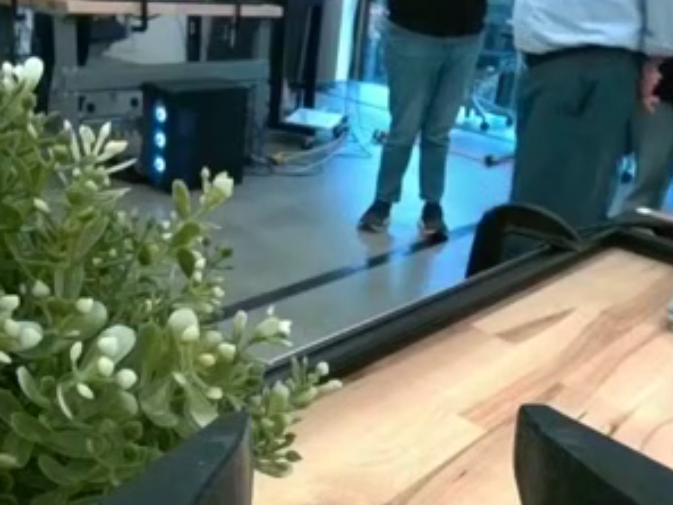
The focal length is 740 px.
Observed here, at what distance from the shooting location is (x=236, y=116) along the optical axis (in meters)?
3.27

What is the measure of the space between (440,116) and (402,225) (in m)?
0.58

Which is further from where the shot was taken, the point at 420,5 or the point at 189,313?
the point at 420,5

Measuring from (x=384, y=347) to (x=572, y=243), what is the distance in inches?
11.80

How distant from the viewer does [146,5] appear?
2.76 metres

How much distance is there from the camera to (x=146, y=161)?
3204mm

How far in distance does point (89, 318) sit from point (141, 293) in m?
0.04

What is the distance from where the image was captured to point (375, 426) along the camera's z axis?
1.401ft

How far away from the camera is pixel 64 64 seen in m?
2.88

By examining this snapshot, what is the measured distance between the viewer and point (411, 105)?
2.90 metres

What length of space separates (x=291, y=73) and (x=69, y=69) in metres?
1.52

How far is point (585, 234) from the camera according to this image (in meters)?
0.77

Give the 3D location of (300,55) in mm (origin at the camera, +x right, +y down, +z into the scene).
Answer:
(-205, -1078, 4143)

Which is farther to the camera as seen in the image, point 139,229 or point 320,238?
point 320,238

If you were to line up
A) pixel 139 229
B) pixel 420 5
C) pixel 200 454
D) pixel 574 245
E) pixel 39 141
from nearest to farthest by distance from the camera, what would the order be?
1. pixel 200 454
2. pixel 39 141
3. pixel 139 229
4. pixel 574 245
5. pixel 420 5

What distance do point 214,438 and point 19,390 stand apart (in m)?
0.05

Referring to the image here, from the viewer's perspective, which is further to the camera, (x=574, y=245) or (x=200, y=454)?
(x=574, y=245)

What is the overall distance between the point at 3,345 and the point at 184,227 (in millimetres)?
90

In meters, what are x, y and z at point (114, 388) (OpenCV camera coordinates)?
(-0.036, 0.022, 0.118)

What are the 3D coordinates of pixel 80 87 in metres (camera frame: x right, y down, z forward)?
(-1.017, -0.651, 2.931)

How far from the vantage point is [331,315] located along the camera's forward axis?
246.5cm

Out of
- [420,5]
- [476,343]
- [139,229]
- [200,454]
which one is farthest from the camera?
[420,5]

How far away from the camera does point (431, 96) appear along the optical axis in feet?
9.54
